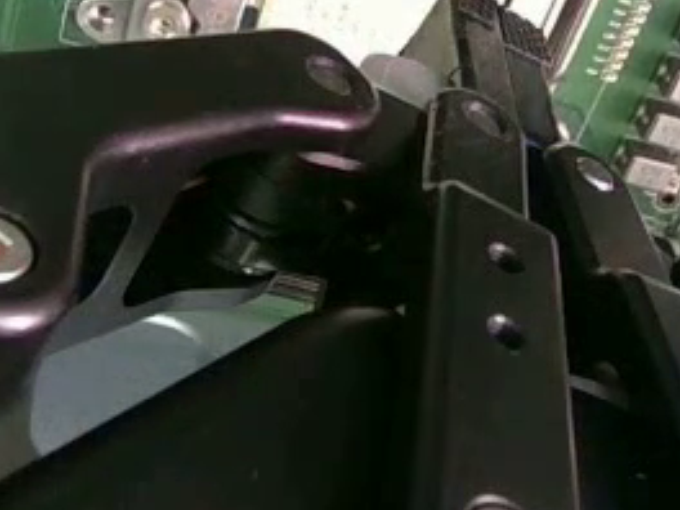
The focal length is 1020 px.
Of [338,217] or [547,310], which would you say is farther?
[338,217]

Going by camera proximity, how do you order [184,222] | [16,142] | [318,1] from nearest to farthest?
[16,142]
[184,222]
[318,1]

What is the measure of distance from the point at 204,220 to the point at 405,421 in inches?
1.56

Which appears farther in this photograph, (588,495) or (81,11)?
(81,11)

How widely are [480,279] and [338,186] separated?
0.026 metres

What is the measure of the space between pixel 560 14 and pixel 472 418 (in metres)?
0.131

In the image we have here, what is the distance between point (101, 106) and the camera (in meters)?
0.091

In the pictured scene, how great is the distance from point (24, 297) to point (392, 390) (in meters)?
0.031

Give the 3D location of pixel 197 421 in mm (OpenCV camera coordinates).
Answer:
(-10, 12, 78)

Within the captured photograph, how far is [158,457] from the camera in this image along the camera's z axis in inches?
2.91

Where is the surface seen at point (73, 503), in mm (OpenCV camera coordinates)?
(-17, 15, 69)

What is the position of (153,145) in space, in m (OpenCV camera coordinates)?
(-0.017, -0.010, 0.092)

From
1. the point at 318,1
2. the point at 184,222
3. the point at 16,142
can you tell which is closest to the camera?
the point at 16,142

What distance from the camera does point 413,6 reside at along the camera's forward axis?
0.608 feet

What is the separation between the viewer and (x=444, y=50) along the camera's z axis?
0.149 metres

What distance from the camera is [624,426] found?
9.5cm

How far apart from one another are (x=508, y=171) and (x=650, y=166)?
0.104 meters

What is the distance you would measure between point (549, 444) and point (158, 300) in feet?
0.159

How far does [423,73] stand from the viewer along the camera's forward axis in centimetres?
15.1

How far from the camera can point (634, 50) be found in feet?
0.655

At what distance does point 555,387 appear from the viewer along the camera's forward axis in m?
0.083

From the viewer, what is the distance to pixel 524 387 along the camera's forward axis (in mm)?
82

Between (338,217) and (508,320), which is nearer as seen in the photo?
(508,320)
